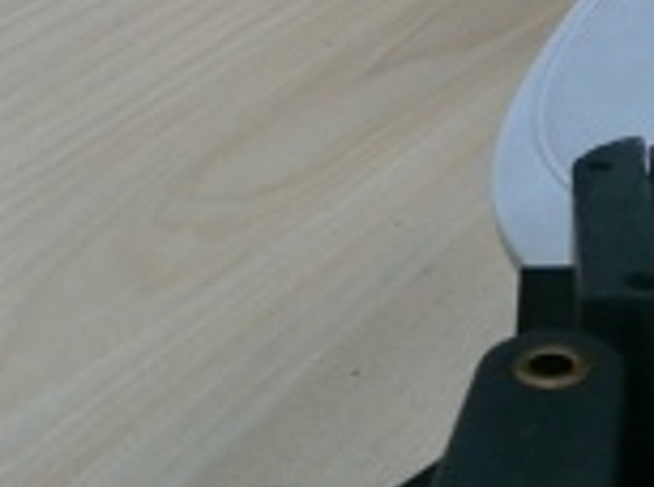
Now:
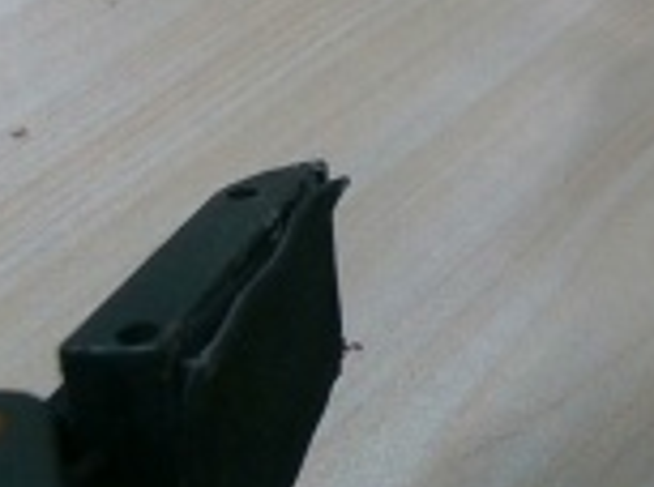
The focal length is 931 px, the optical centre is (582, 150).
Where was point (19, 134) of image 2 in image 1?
out of view
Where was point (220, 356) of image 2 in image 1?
on the gripper
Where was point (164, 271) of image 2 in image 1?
on the gripper
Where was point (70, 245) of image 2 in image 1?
out of view
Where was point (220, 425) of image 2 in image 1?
on the gripper
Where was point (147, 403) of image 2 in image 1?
on the gripper
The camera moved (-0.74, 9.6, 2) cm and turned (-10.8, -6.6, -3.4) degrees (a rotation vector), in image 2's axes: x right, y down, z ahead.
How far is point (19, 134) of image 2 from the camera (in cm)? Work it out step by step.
Same point in image 1: out of view, so can't triangulate
Depth ≈ 15.7 cm
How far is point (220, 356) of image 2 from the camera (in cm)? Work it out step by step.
Same point in image 1: it moves with the camera, so can't triangulate
Depth ≈ 6.9 cm
